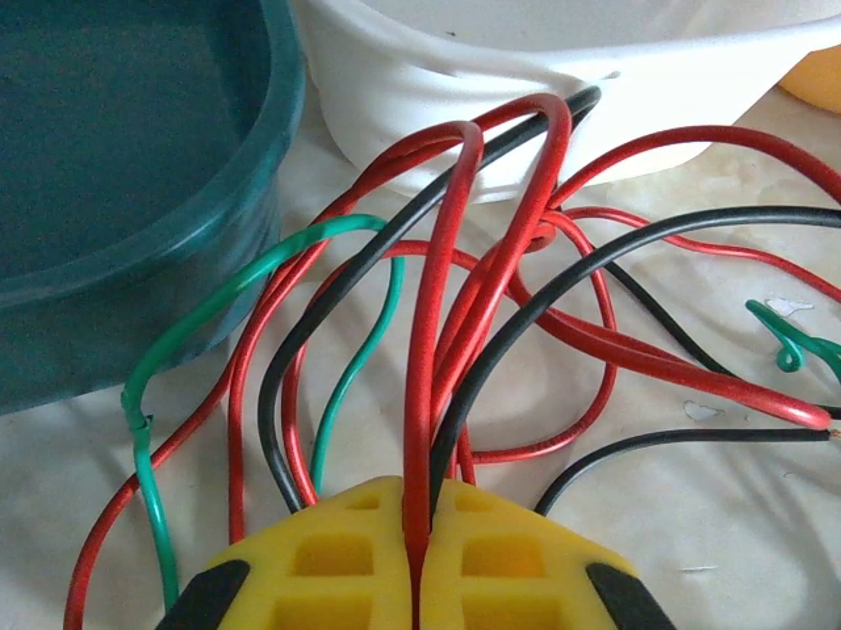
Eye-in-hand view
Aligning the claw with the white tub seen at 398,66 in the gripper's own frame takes 0 inches to the left and 3 inches up.
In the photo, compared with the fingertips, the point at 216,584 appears lower.
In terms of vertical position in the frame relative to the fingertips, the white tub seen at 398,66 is further up.
